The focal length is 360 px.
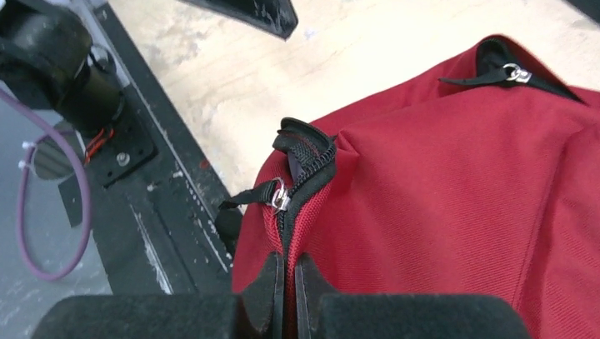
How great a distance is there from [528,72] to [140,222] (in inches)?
14.18

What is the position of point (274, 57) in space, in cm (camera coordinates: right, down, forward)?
(-3.0, -13.1, 42.3)

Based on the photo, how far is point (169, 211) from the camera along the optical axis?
361 millimetres

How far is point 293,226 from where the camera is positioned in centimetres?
12.9

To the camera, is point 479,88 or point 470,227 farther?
point 479,88

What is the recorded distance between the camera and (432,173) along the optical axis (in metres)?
0.22

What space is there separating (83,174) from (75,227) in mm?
58

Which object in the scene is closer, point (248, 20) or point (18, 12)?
point (248, 20)

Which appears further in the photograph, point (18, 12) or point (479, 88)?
point (18, 12)

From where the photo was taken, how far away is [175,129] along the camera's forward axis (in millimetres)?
412

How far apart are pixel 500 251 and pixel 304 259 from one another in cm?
13.5

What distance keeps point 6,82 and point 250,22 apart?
25.7 centimetres

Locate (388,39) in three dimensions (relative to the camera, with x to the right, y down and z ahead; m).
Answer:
(0.097, -0.142, 0.394)

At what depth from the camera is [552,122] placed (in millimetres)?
233

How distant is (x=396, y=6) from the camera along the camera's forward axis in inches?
16.30

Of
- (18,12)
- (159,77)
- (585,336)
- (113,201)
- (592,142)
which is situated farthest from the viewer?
(159,77)

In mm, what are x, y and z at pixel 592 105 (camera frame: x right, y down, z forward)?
(221, -48, 272)

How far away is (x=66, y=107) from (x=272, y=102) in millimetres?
218

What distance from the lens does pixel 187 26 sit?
0.49 metres

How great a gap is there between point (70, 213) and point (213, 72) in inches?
8.83

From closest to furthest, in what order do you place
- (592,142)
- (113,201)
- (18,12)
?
(592,142) < (18,12) < (113,201)

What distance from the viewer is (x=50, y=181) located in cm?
41.3

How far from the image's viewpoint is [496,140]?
233 millimetres
